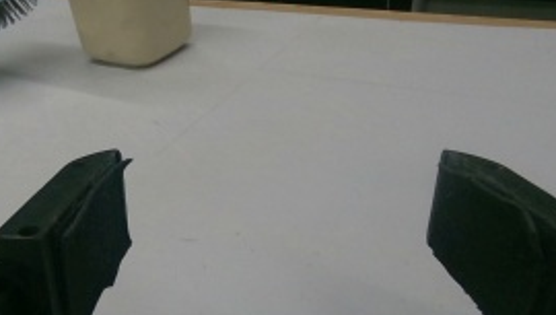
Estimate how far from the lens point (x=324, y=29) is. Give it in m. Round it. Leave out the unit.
0.43
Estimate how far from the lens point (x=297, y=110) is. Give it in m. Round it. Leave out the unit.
0.30
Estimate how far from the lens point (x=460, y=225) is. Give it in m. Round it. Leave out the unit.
0.09
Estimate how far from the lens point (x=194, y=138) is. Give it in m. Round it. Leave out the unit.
0.27
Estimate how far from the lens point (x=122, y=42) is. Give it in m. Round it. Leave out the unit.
0.35
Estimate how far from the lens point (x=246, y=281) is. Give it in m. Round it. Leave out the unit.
0.18
